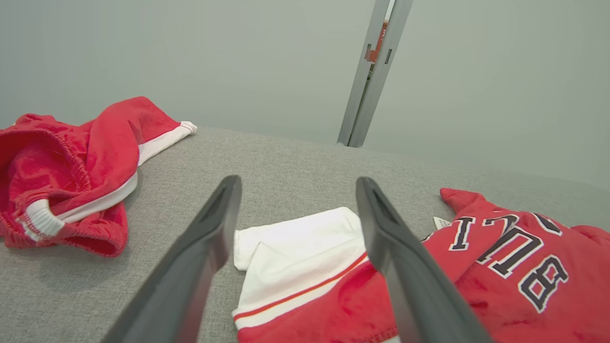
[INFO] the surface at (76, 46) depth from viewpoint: 0.615 metres
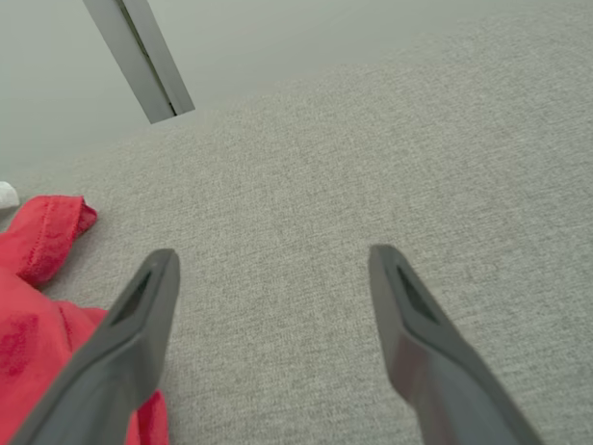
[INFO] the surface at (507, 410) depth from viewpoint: 0.071 metres
